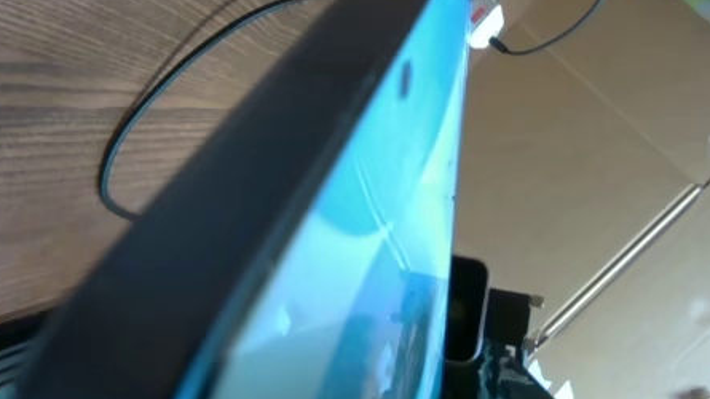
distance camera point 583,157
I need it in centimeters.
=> Approximately 90.3 cm.
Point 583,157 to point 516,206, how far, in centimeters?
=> roughly 15.1 cm
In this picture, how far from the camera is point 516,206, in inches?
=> Roughly 37.0 in.
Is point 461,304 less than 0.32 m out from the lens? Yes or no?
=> Yes.
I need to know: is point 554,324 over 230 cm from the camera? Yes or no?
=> No.
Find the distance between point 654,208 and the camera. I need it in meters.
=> Roughly 0.874 m from the viewpoint.
